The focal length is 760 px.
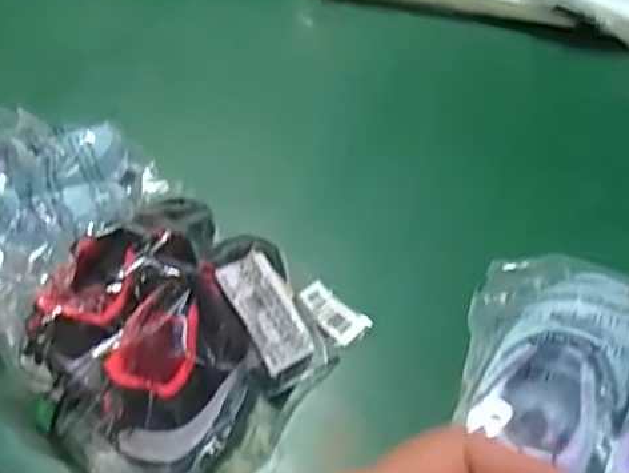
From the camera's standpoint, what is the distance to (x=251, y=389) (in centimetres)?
50.3

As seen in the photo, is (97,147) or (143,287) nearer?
(143,287)

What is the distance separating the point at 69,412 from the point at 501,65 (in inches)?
22.01

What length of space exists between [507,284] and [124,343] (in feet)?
0.87

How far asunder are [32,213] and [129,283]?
0.431 feet

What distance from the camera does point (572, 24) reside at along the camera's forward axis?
31.43 inches

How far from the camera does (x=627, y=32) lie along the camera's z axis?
0.78 m

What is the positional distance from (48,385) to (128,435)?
0.07 meters

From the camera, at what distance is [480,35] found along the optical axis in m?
0.83

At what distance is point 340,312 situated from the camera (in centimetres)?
55.3

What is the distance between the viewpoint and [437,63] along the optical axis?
0.81 meters

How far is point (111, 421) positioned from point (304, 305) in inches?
6.44

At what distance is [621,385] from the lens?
1.403ft

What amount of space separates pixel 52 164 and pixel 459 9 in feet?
1.59

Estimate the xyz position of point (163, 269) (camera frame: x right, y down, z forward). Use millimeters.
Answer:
(-97, 21, 483)

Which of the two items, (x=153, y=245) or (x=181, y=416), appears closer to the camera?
(x=181, y=416)

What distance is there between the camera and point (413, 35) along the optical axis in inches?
32.93

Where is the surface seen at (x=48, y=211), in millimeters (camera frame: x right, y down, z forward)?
(-206, -20, 577)

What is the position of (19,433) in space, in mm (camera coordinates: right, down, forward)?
(-199, 133, 507)

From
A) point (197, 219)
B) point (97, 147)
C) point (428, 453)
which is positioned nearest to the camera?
point (428, 453)

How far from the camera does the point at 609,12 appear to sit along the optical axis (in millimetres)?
775

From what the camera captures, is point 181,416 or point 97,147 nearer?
point 181,416

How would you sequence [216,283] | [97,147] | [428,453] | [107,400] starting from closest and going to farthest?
[428,453]
[107,400]
[216,283]
[97,147]
